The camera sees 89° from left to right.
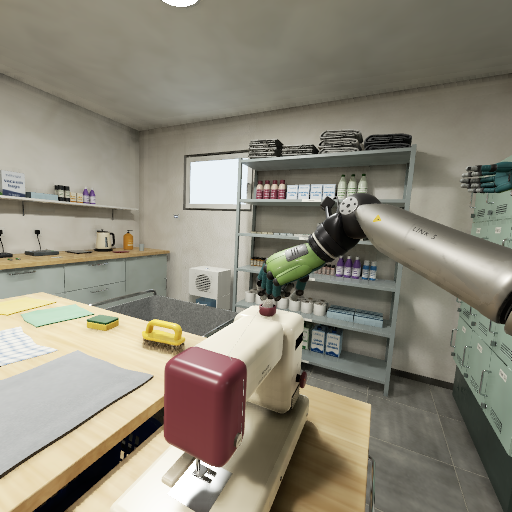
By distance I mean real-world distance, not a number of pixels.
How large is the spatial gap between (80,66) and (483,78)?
308.3 cm

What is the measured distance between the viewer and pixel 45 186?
2.570 m

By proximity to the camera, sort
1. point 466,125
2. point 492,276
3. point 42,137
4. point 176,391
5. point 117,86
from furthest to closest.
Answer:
point 42,137, point 117,86, point 466,125, point 176,391, point 492,276

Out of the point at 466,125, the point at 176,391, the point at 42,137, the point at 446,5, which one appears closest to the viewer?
the point at 176,391

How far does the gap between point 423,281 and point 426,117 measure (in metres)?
1.339

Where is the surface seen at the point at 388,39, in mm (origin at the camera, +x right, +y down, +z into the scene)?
(816, -1333, 1602)

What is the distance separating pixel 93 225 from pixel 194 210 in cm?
117.0

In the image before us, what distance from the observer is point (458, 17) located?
1415 millimetres

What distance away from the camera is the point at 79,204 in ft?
8.738

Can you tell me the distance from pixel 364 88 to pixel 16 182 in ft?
10.229

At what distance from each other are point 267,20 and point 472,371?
2489mm

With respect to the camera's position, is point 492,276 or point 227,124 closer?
point 492,276

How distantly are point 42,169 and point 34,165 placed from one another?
6.8 cm

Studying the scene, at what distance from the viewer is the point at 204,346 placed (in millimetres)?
432

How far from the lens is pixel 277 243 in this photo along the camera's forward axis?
2.744 metres

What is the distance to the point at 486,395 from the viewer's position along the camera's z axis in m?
1.430

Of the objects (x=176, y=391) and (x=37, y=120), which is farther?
(x=37, y=120)

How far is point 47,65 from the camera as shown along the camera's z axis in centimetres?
206.3

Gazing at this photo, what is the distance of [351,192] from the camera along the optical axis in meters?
2.281

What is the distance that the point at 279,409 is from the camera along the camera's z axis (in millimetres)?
567

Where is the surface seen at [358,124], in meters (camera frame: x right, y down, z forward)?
(0.914, -1.172, 2.319)

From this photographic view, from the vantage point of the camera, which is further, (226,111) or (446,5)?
(226,111)

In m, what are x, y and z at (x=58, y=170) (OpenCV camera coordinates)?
(-2.018, -0.874, 2.659)
